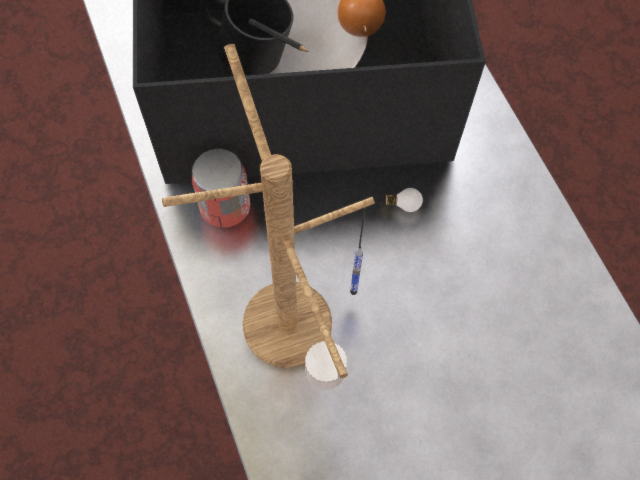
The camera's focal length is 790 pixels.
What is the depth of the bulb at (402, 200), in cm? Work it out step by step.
Actual size ≈ 4.7 cm
Endpoints: (386, 200), (422, 200)
Size in the image = 422 − 386 = 36 px
Depth = focal length × actual size ÷ size in the image = 790 × 4.7 ÷ 36 = 103.1 cm
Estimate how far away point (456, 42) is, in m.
1.012
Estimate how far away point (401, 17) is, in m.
1.206
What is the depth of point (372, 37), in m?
1.189
